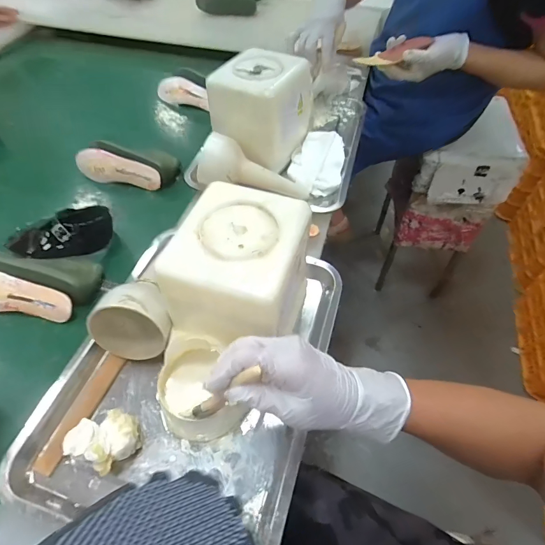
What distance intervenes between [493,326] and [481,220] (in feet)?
1.328

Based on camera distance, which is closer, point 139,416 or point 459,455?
point 459,455

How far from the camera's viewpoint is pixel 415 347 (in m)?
1.390

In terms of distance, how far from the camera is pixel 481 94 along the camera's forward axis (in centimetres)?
83.6

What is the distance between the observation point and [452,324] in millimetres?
1296

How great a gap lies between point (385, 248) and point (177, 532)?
4.730 ft

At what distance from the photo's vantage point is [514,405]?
0.319 meters

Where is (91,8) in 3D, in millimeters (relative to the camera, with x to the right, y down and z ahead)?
(-625, -911, 1222)

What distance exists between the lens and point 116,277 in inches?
24.27

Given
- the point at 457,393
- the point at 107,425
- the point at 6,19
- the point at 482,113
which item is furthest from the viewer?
the point at 6,19

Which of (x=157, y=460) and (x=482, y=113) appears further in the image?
(x=482, y=113)

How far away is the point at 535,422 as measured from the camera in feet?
1.004

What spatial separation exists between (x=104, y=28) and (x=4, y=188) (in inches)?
32.66

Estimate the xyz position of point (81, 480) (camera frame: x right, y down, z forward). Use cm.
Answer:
(-20.0, 21.8, 38.0)

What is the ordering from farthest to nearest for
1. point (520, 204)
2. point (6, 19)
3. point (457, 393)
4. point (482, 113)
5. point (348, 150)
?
point (520, 204)
point (6, 19)
point (482, 113)
point (348, 150)
point (457, 393)

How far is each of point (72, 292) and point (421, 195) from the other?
91.3cm

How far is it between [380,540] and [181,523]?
33.8 centimetres

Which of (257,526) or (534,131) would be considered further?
(534,131)

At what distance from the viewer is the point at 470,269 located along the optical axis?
120.3 centimetres

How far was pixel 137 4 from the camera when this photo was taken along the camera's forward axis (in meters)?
1.240

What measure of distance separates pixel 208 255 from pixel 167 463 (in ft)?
0.746

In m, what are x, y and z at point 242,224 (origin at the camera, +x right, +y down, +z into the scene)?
(-0.032, -0.051, 0.384)

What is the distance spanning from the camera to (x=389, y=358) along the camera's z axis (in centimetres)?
144.1
